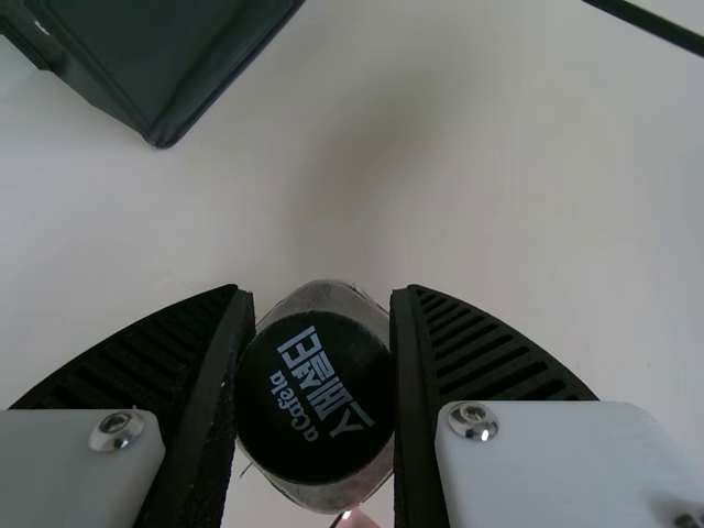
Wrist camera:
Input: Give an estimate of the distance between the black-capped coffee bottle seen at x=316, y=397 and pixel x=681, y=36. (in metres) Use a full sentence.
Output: In the real scene, the black-capped coffee bottle seen at x=316, y=397 and pixel x=681, y=36 are separated by 0.371 m, point to point.
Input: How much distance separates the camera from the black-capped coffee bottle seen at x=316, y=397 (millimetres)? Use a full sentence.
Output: The distance between the lens and the black-capped coffee bottle seen at x=316, y=397 is 100 mm.
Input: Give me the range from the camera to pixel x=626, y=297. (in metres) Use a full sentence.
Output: From where the picture was taken, pixel x=626, y=297 is about 0.260 m away.
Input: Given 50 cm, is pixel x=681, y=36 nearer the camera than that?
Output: yes
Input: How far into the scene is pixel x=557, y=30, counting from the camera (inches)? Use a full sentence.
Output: The range from the camera to pixel x=557, y=30 is 12.2 in.
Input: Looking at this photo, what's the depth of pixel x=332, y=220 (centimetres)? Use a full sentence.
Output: Pixel x=332, y=220 is at a depth of 28.2 cm.
